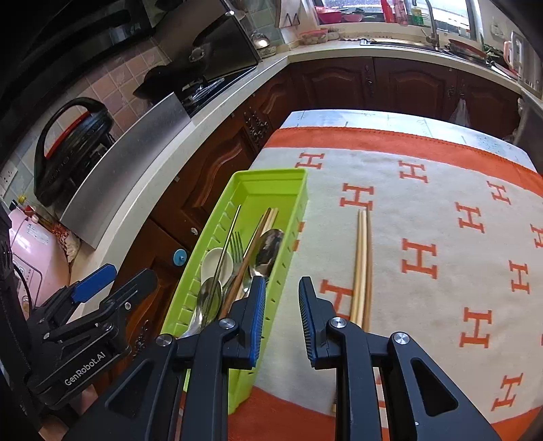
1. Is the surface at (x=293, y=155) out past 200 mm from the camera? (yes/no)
yes
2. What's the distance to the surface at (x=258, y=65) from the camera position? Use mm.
629
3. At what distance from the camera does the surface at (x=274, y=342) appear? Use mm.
205
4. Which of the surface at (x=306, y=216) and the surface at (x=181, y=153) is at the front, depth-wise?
surface at (x=306, y=216)
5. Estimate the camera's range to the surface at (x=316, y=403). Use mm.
155
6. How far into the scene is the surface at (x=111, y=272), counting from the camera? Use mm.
159
